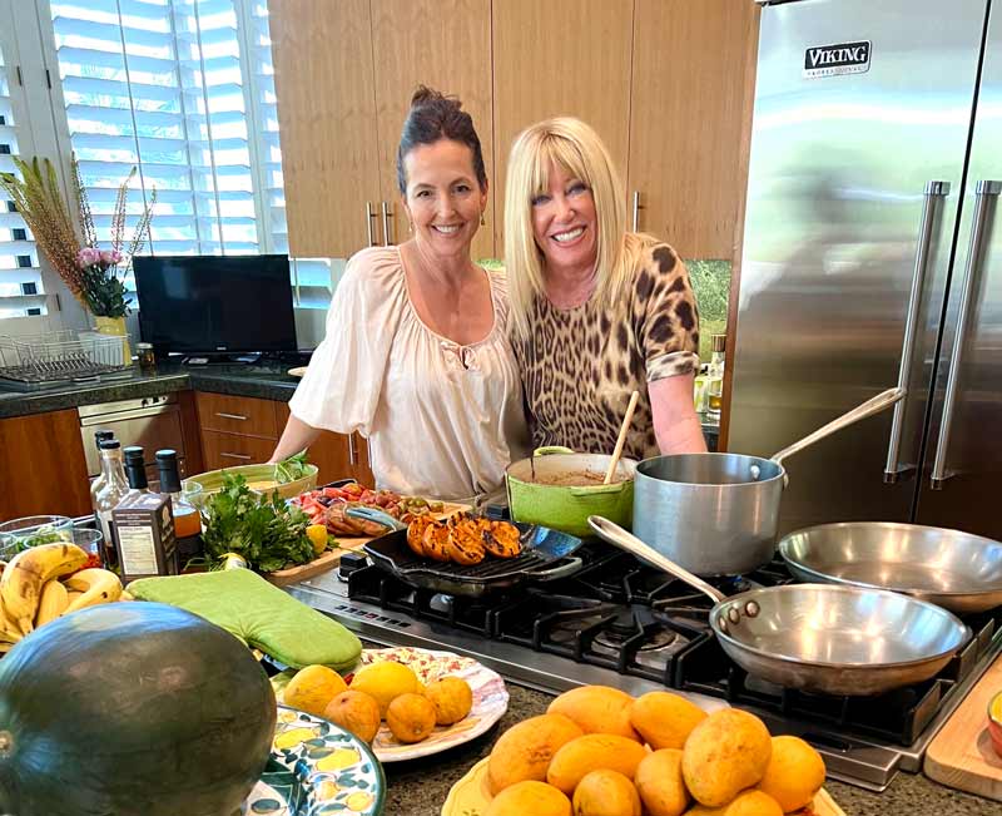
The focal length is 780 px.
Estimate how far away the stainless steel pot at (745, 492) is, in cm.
106.1
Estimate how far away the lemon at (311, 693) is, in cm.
81.5
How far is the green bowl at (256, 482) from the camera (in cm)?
164.0
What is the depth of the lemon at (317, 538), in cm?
135.8
